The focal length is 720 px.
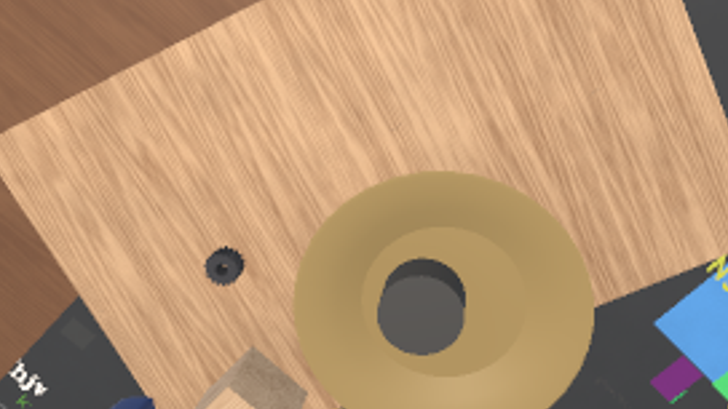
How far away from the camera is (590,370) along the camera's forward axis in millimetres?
461

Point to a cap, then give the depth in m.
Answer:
(421, 308), 0.428 m

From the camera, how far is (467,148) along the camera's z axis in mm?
426

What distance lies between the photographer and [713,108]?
1.295ft

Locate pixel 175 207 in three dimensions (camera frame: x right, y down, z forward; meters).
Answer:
(-0.115, 0.002, 0.468)

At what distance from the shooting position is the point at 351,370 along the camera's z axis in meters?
0.470

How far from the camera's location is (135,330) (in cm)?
50.0

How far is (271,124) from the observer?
1.447 ft

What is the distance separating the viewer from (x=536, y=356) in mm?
449

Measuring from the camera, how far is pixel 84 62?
1125mm

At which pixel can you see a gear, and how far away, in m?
(223,265), 0.475 m

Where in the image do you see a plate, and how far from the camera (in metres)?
(504, 303), 0.449 metres
